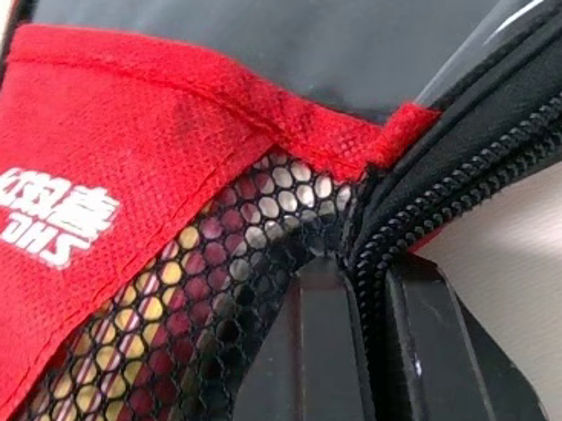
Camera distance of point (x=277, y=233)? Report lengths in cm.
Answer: 9.6 centimeters or so.
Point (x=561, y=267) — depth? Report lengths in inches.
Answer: Point (x=561, y=267) sits about 3.8 inches away.
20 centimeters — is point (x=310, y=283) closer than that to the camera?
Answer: Yes
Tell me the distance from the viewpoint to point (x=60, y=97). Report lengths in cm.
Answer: 12.5 centimeters.
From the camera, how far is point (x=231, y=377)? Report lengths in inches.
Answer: I'd say 3.6 inches.
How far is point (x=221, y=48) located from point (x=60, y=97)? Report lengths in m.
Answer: Roughly 0.035 meters in a straight line.
